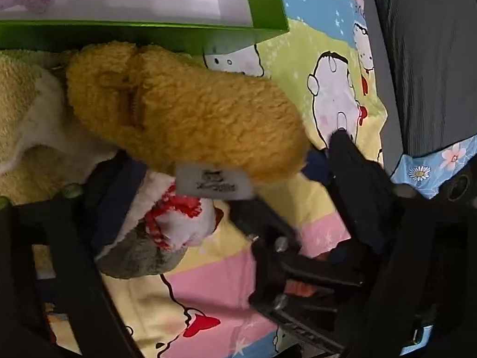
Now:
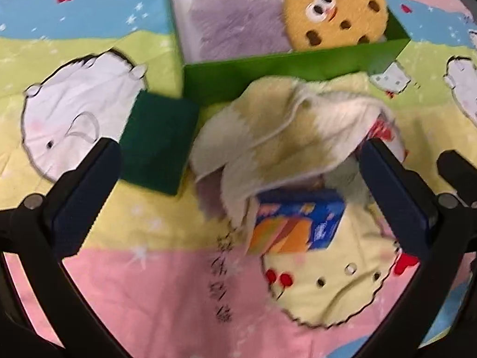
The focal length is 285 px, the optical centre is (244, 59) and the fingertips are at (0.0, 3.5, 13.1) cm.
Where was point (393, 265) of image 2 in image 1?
[182, 331]
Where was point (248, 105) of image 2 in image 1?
out of view
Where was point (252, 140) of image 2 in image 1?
out of view
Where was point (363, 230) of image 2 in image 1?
[142, 292]
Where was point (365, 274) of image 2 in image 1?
[145, 341]
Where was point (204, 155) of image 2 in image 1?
out of view
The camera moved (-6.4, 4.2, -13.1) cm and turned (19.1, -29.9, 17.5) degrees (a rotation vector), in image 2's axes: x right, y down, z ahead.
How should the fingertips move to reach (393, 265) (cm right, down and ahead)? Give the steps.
Match in image 1: (182, 331)
Lens distortion: too large to triangulate
Depth: about 18.3 cm
Right of the camera: about 13.7 cm
Down from the camera: about 19.0 cm
Offset = (right, down, depth) - fingertips = (13.7, 19.0, 18.3) - (0.0, 3.5, 13.1) = (13.7, 15.5, 5.2) cm
Would the fingertips close on that exact spot? no
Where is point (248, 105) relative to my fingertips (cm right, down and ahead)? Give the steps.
Match in image 1: out of view, so can't triangulate
Depth: about 23.8 cm
Right of the camera = (x - centre x) * depth / focal length = (248 - 244) * 23.8 / 285 = 0.3 cm
Down from the camera = (y - centre y) * depth / focal length = (105 - 59) * 23.8 / 285 = 3.8 cm
Offset = (right, down, depth) - fingertips = (0.3, 3.8, 23.8) - (0.0, 3.5, 13.1) = (0.3, 0.3, 10.7) cm
Would the fingertips close on that exact spot? no
